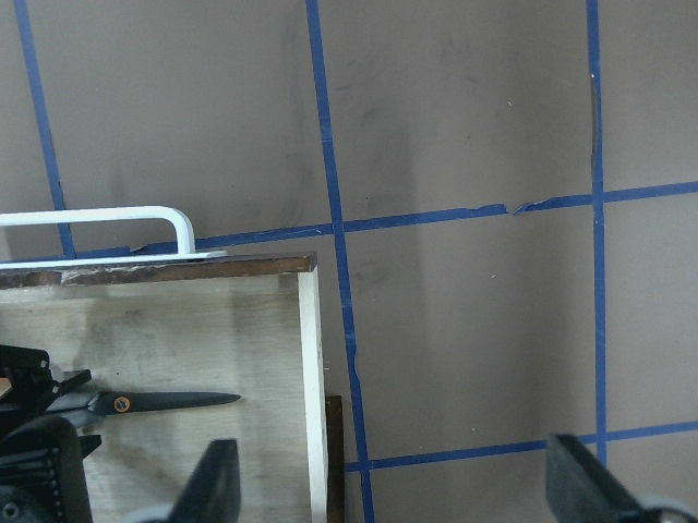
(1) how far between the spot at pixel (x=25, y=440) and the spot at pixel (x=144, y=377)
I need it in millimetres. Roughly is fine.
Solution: 143
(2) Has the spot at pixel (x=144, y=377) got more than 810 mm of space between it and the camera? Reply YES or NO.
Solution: NO
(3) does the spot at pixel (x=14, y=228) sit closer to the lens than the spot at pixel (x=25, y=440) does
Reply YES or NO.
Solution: NO
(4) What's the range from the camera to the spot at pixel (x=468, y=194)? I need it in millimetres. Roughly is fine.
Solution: 456
